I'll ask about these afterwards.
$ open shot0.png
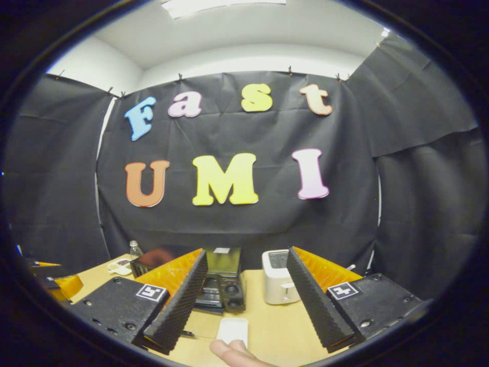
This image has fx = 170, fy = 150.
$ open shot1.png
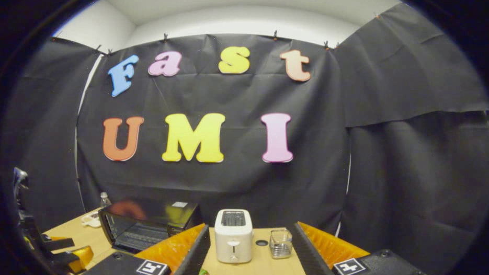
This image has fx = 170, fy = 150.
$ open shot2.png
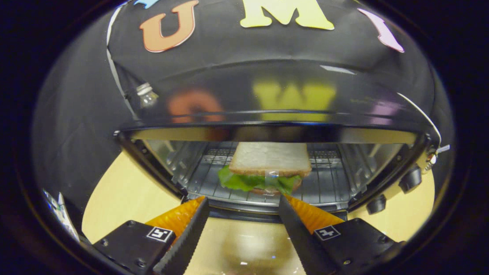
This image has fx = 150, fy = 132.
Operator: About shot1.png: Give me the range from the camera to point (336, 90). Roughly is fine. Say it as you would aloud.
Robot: ninety-seven centimetres
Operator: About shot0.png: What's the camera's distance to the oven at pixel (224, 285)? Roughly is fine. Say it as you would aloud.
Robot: thirty-eight centimetres
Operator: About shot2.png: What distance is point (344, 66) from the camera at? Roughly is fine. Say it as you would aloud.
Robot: thirty-eight centimetres
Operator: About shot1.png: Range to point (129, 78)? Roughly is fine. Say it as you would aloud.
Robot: eighty-seven centimetres
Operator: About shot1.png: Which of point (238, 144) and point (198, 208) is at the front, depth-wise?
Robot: point (198, 208)
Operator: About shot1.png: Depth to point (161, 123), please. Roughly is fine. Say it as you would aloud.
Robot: eighty-eight centimetres
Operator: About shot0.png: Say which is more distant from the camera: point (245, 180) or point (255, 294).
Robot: point (245, 180)
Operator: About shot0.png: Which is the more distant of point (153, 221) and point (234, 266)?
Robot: point (153, 221)
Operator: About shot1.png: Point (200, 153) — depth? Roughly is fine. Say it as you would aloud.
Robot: eighty-nine centimetres
